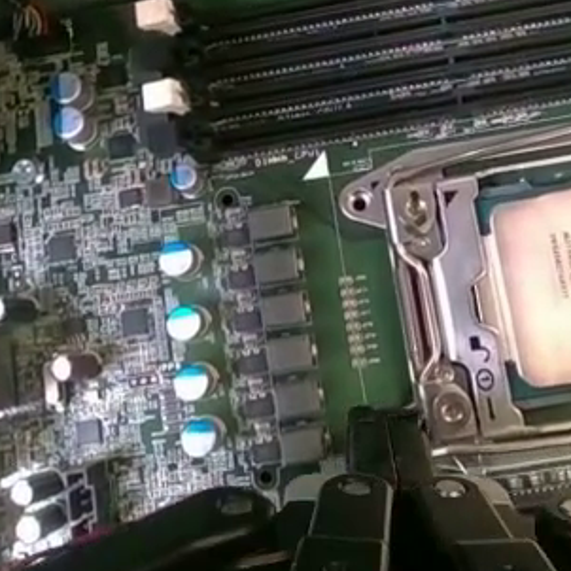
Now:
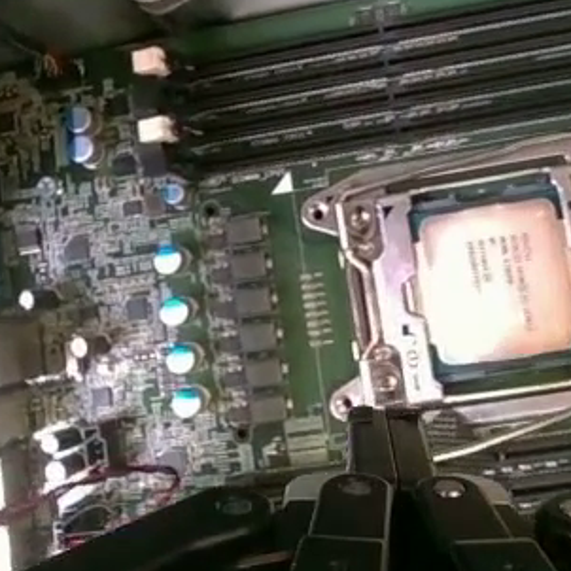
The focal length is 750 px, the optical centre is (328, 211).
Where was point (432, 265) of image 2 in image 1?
[505, 263]
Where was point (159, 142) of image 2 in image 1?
[166, 112]
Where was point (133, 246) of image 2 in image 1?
[130, 244]
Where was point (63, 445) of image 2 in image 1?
[39, 494]
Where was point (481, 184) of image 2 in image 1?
[562, 164]
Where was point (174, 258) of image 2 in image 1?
[184, 256]
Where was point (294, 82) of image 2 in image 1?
[330, 43]
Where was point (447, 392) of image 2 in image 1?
[528, 421]
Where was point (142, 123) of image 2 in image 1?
[147, 88]
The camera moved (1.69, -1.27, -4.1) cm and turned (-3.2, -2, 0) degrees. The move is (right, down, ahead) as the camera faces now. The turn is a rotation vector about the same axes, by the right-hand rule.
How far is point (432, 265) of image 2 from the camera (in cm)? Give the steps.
In image 1: (505, 263)
Lens distortion: small
Corrected for the turn = (505, 263) rotated by (3.2, 2, 0) degrees = (532, 221)
Disparity in x = 532 - 432 = 100 px
Pixels from centre = 532 - 328 = 204 px
Depth = (focal length * move right - pixels from centre * move ahead) / disparity = (750 * 1.69 - 204 * (-4.1)) / 100 = (1267.5 - (-836.4)) / 100 = 2103.9 / 100 = 21.0 cm
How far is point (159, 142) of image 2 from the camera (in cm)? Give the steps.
In image 1: (166, 112)
Lens distortion: small
Corrected for the turn = (166, 112) rotated by (3.2, 2, 0) degrees = (192, 70)
Disparity in y = 70 - 142 = -72 px
Pixels from centre = 70 - 211 = -141 px
Depth = (focal length * move down - pixels from centre * move ahead) / disparity = (750 * (-1.27) - (-141) * (-4.1)) / (-72) = (-952.5 - 578.1) / (-72) = -1530.6 / (-72) = 21.3 cm
